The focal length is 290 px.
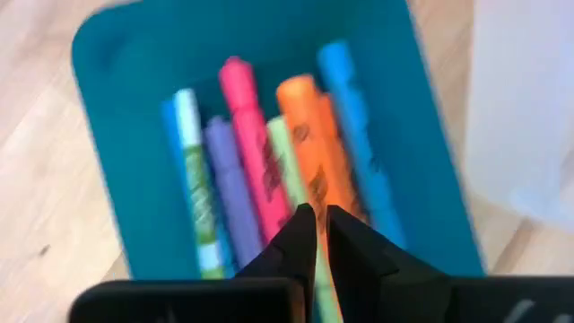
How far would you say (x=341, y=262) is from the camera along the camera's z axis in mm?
82

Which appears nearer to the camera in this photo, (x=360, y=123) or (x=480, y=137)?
(x=360, y=123)

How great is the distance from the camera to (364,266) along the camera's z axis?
2.51 inches

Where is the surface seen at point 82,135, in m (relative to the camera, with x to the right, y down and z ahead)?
(-0.124, -0.018, 0.171)

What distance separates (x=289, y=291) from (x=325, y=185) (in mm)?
106

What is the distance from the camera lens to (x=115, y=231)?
0.559 feet

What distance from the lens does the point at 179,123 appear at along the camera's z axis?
0.15 meters

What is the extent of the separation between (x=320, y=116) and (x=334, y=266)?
3.03 inches

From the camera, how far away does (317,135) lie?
140 mm

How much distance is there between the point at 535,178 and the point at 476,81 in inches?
2.73

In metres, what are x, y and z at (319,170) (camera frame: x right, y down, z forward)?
(0.014, 0.003, 0.139)

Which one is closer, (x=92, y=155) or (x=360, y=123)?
(x=360, y=123)

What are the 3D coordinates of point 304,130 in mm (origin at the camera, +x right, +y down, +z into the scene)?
(7, -16, 140)

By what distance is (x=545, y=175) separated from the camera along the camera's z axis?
0.17 meters

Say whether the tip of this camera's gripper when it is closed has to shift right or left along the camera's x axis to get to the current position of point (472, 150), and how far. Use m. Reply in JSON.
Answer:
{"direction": "right", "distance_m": 0.100}

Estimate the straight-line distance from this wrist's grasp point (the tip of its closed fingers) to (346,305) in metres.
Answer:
0.04

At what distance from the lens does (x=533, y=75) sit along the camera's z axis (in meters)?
0.18

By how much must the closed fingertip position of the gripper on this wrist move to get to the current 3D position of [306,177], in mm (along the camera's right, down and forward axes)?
(-2, -13, 31)

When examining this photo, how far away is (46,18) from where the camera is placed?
172mm

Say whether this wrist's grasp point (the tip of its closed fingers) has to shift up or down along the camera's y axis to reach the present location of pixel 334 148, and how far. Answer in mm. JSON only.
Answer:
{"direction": "up", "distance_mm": 27}

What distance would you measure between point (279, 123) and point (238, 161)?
0.098 ft

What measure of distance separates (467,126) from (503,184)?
41 mm

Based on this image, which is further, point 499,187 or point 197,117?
point 499,187

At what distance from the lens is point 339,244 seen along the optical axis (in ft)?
0.27
